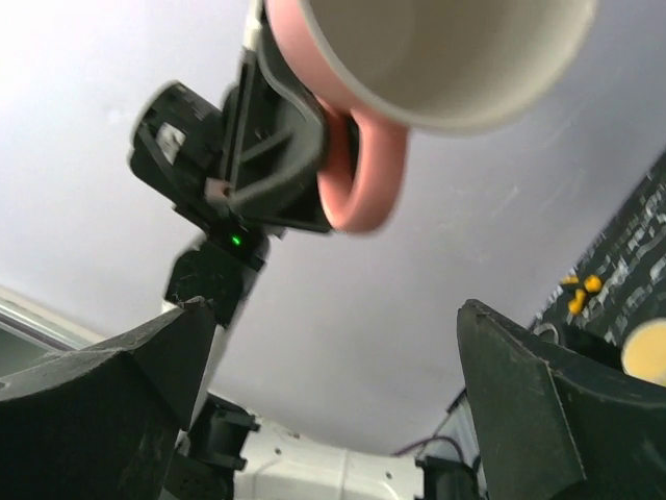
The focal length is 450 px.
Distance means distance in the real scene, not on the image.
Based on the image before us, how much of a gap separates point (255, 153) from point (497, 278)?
590 millimetres

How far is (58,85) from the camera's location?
2.233 feet

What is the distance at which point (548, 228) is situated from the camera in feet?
2.235

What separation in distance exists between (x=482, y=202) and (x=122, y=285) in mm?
601

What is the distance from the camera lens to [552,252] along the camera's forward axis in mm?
691

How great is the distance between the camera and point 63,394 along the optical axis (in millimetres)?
76

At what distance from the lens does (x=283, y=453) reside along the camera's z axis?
47.3 centimetres

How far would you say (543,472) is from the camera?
0.080 meters

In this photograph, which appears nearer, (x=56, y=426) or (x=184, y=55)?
(x=56, y=426)

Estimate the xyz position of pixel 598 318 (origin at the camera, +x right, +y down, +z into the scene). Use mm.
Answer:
(346, 89, 566)

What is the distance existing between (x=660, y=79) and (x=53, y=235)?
953mm

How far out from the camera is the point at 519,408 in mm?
91

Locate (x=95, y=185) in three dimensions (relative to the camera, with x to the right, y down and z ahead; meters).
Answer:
(-0.371, -0.100, 0.721)

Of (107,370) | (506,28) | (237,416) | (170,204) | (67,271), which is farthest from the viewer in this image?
(67,271)

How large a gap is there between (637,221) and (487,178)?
0.209m

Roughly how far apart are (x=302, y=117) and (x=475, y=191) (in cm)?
54.8

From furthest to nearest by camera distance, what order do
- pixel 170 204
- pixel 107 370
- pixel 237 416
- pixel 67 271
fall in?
pixel 67 271, pixel 170 204, pixel 237 416, pixel 107 370

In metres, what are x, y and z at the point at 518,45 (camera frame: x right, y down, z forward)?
(0.053, -0.058, 0.126)

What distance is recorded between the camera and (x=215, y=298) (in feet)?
1.103

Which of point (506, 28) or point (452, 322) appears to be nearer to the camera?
point (506, 28)

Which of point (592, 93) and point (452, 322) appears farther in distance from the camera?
point (452, 322)

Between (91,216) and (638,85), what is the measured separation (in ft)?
2.781

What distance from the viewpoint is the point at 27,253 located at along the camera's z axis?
76.4cm
